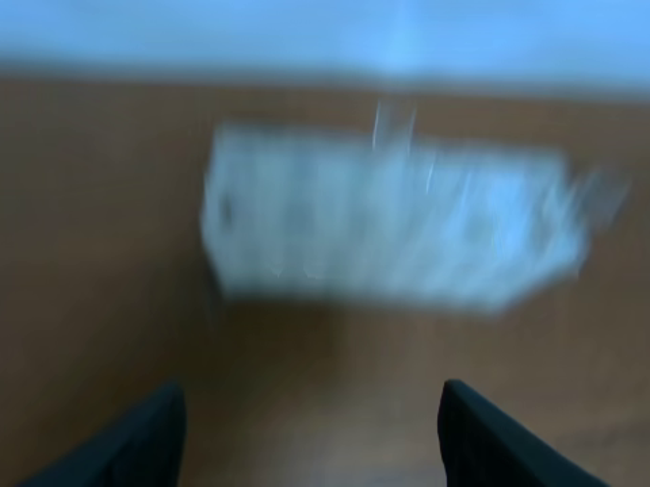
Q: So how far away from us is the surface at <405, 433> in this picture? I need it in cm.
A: 26.4
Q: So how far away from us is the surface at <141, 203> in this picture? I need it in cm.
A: 31.0
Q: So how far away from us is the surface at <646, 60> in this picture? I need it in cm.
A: 34.8
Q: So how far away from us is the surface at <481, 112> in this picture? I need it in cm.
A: 37.5
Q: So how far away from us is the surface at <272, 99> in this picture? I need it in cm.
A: 36.0
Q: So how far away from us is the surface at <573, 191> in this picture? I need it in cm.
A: 35.1
